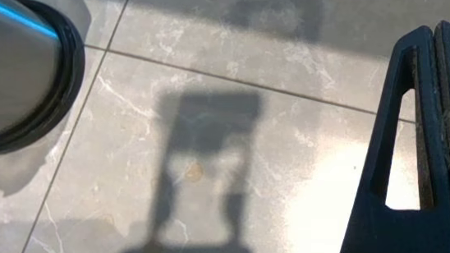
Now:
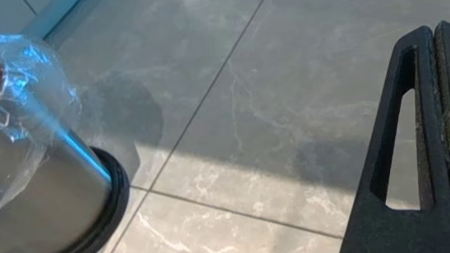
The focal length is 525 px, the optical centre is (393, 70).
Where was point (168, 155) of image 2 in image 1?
[122, 8]
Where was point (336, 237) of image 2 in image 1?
[322, 101]
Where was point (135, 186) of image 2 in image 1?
[90, 46]
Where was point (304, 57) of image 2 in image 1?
out of view
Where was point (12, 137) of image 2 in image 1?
out of view
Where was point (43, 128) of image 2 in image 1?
out of view
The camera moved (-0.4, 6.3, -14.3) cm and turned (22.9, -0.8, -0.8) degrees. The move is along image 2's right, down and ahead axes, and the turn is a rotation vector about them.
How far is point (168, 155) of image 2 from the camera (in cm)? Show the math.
Match in image 1: (122, 8)
Lens distortion: small
With the camera's turn undone = (122, 8) rotated by (-22.9, 0.8, 0.8) degrees = (122, 218)
Shift in y = 218 - 155 = 63 px
Pixels from centre = 218 - 70 = 148 px
Depth = (focal length * move down - pixels from centre * move ahead) / shift = (525 * 6.3 - 148 * (-14.3)) / 63 = (3307.5 - (-2116.4)) / 63 = 5423.9 / 63 = 86.1 cm
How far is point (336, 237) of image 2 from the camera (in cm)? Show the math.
Match in image 1: (322, 101)
Lens distortion: small
With the camera's turn undone = (322, 101) rotated by (-22.9, 0.8, 0.8) degrees = (320, 328)
Shift in y = 328 - 237 = 91 px
Pixels from centre = 328 - 70 = 258 px
Depth = (focal length * move down - pixels from centre * move ahead) / shift = (525 * 6.3 - 258 * (-14.3)) / 91 = (3307.5 - (-3689.4)) / 91 = 6996.9 / 91 = 76.9 cm
